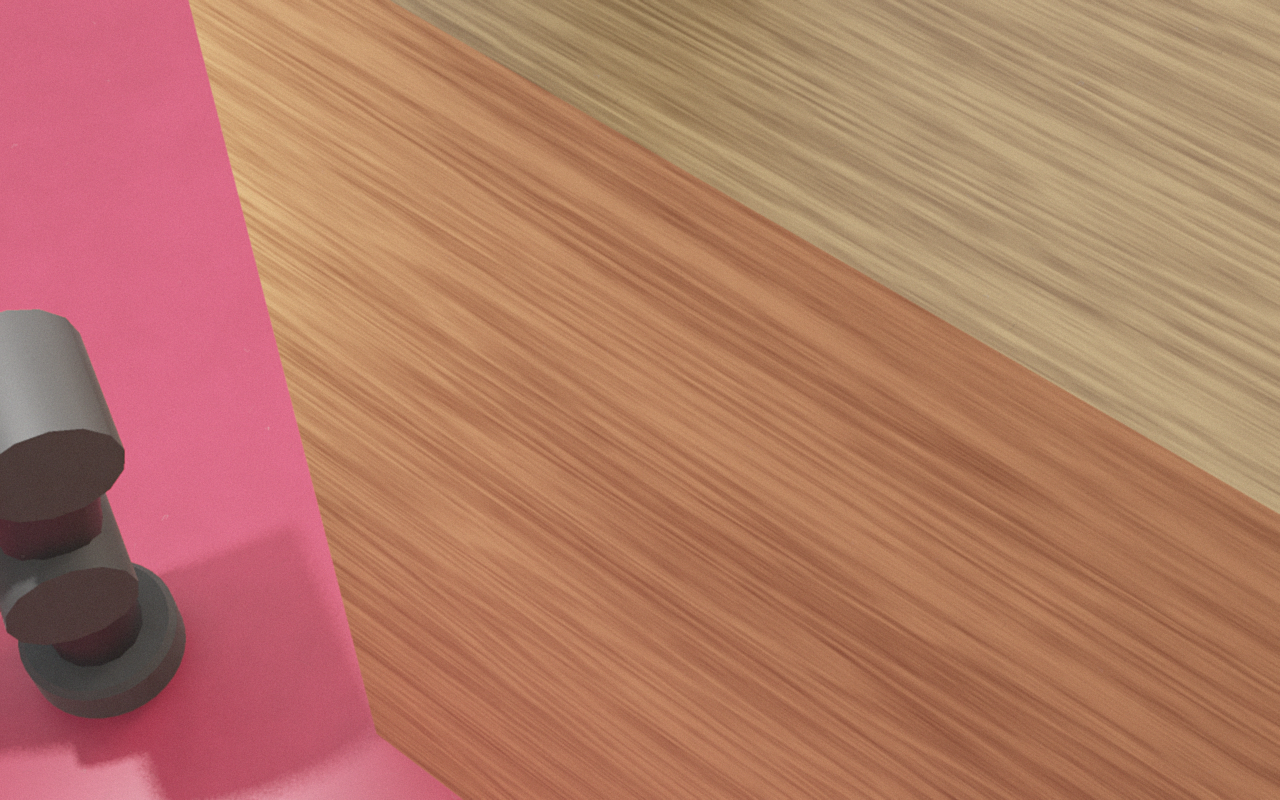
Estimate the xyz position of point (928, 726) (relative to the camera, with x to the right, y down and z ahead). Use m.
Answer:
(0.089, 0.101, 0.488)

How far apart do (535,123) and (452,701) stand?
45.8 centimetres

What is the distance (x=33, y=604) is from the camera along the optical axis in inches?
32.07

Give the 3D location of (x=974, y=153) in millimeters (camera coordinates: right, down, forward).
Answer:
(80, -59, 377)

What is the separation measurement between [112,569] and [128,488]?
0.207 m

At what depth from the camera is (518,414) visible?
1.694 feet

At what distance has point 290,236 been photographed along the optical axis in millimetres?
531

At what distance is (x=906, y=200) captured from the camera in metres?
0.368

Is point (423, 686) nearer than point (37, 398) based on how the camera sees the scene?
No

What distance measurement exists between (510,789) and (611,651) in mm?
259

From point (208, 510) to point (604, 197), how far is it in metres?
0.682

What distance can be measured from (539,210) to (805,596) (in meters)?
0.146

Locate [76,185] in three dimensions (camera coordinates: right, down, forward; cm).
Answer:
(-41.2, -15.7, 115.8)

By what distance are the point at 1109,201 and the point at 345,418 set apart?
336 mm

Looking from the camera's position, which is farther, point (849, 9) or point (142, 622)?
point (142, 622)

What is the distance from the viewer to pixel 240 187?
1.734 ft

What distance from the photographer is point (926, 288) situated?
35.4 cm

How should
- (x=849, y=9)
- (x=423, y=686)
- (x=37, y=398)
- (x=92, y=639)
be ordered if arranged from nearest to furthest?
1. (x=849, y=9)
2. (x=37, y=398)
3. (x=423, y=686)
4. (x=92, y=639)

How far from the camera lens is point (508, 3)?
1.308 feet

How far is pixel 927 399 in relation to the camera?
37.3cm

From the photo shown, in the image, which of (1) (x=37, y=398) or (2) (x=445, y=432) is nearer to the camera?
(2) (x=445, y=432)

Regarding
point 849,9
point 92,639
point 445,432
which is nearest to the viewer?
point 849,9

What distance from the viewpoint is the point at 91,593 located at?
32.73 inches
